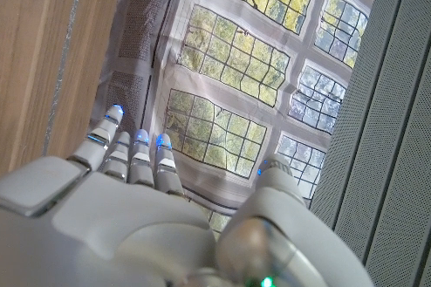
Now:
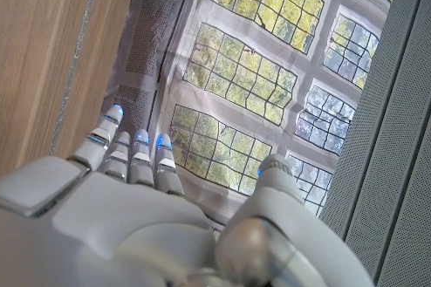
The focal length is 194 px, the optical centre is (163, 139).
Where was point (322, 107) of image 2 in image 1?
[314, 87]
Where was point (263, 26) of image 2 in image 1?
[255, 7]
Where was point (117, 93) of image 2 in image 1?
[111, 80]
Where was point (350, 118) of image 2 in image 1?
[341, 97]
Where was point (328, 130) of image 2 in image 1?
[320, 110]
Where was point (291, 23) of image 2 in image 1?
[283, 4]
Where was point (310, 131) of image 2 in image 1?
[303, 111]
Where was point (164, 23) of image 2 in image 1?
[156, 5]
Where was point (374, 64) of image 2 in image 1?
[363, 47]
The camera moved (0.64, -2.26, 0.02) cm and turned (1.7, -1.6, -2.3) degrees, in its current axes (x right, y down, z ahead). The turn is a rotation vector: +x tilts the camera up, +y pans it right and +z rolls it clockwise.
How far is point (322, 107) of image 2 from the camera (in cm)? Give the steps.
Match in image 1: (314, 87)
Lens distortion: small
Without the rotation = (314, 87) rotated by (-1.7, 1.6, 2.3) degrees = (324, 98)
Shift in y = 98 - 107 = -9 px, too small to triangulate
Depth ≈ 63.7 cm
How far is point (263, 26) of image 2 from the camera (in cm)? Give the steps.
Match in image 1: (255, 7)
Lens distortion: small, but non-square pixels can throw off triangulation
Depth ≈ 56.5 cm
